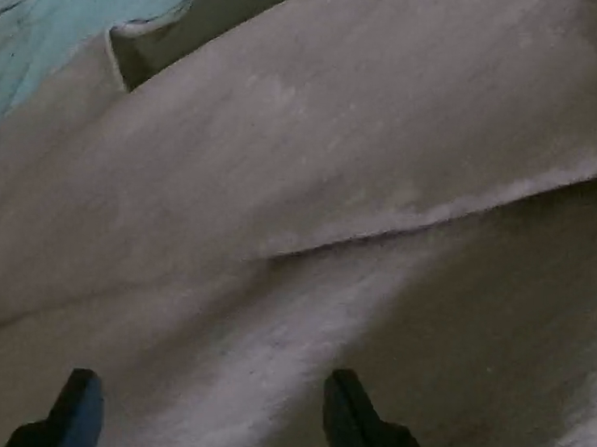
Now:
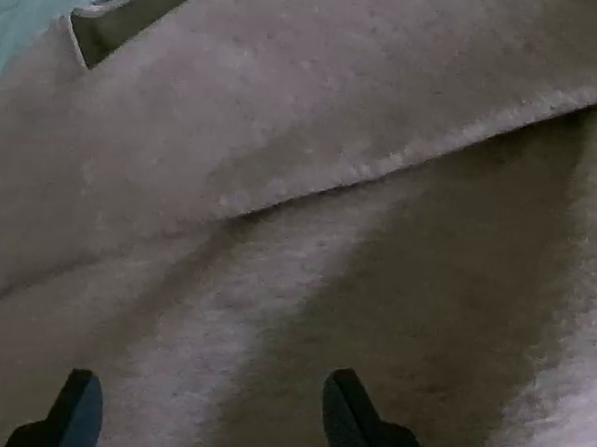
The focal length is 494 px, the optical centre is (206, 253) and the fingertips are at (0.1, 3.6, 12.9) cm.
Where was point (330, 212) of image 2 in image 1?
[375, 258]
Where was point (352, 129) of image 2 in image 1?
[398, 177]
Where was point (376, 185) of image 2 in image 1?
[421, 235]
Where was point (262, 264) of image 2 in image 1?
[306, 305]
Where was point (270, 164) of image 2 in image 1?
[317, 206]
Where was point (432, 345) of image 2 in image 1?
[470, 395]
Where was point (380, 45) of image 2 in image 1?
[426, 93]
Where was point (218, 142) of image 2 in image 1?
[262, 179]
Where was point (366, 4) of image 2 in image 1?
[412, 49]
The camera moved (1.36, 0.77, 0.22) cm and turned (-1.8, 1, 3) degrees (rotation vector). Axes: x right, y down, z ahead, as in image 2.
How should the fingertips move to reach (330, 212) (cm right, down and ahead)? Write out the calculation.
In image 1: (375, 258)
Lens distortion: too large to triangulate
Depth ≈ 16.7 cm
Right of the camera = (x - centre x) · depth / focal length = (330 - 206) · 16.7 / 494 = 4.2 cm
Down from the camera = (y - centre y) · depth / focal length = (212 - 253) · 16.7 / 494 = -1.4 cm
From the fingertips = (right, down, depth) - fingertips = (4.2, -1.4, 16.7) - (0.1, 3.6, 12.9) = (4.1, -5.0, 3.8) cm
Would closing now pinch that exact spot? no
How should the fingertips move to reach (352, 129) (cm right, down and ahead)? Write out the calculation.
In image 1: (398, 177)
Lens distortion: too large to triangulate
Depth ≈ 17.1 cm
Right of the camera ≈ 5.3 cm
Down from the camera ≈ -4.5 cm
From the fingertips = (right, down, depth) - fingertips = (5.3, -4.5, 17.1) - (0.1, 3.6, 12.9) = (5.2, -8.1, 4.2) cm
Would closing now pinch that exact spot? no
